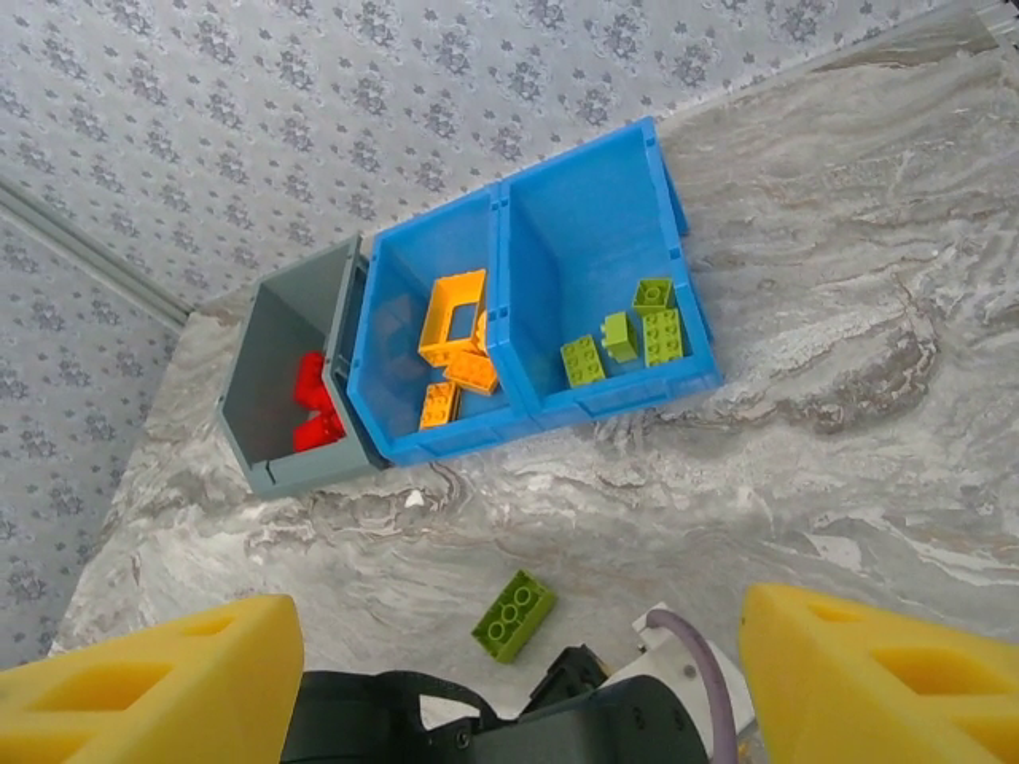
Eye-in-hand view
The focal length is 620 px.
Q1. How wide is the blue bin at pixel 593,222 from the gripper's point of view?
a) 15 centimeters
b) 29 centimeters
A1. a) 15 centimeters

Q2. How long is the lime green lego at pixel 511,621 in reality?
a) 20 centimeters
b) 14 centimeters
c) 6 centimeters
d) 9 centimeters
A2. c) 6 centimeters

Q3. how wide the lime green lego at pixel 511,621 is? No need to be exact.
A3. 4 centimeters

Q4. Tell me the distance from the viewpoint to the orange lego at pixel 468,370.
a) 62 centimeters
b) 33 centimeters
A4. a) 62 centimeters

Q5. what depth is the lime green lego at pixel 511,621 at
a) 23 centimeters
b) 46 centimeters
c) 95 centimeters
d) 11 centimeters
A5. b) 46 centimeters

